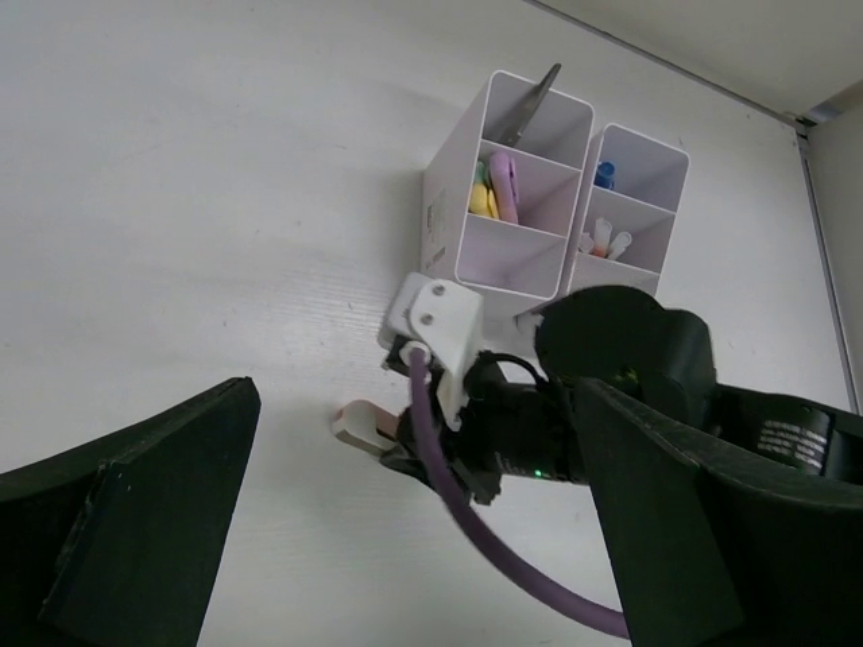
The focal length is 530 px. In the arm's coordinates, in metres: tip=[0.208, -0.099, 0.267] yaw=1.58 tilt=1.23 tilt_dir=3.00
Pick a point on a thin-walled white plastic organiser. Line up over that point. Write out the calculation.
Thin-walled white plastic organiser: at (507, 262)
Where the gripper would land: (282, 456)
Offset right in the picture ≈ 0.176 m
Offset up in the picture ≈ 0.171 m
Picture right, in the arm's axes = (cos(yaw), sin(yaw)) = (cos(1.58), sin(1.58)) = (-0.009, 1.000)
Picture up, in the arm's axes = (-sin(yaw), cos(yaw)) = (-1.000, -0.009)
Move = offset right × picture right + offset up × picture up = 0.176 × (-0.009, 1.000) + 0.171 × (-1.000, -0.009) = (-0.173, 0.174) m
New position = tip + move = (0.208, -0.099) + (-0.173, 0.174) = (0.035, 0.075) m
Length of the move = √((-0.173)² + 0.174²) = 0.245 m
Lined up already (within 0.02 m)? 0.245 ≥ 0.02, so no
